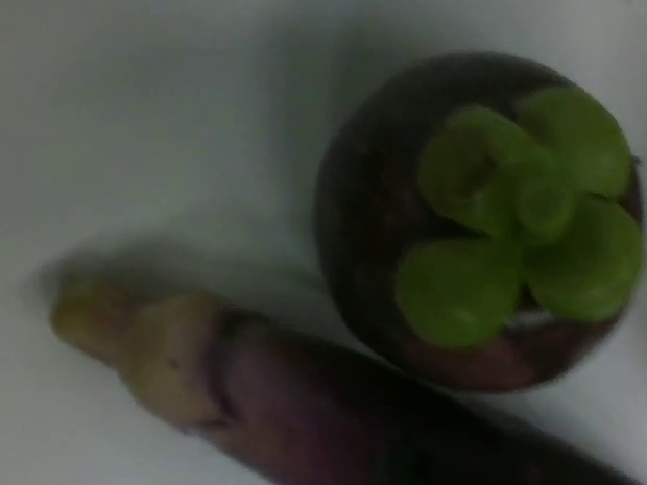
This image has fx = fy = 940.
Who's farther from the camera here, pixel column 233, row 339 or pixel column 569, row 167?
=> Pixel column 233, row 339.
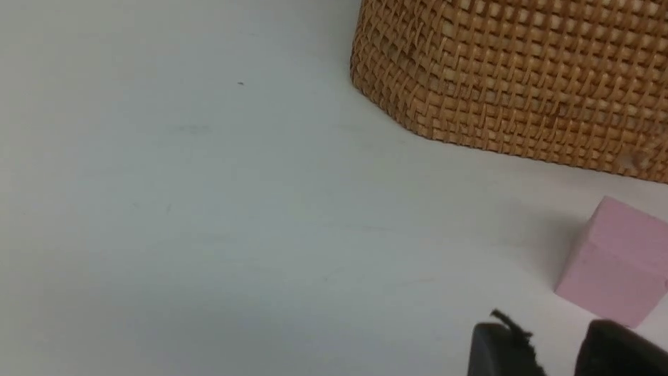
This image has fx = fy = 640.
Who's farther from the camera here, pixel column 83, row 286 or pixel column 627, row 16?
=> Pixel column 627, row 16.
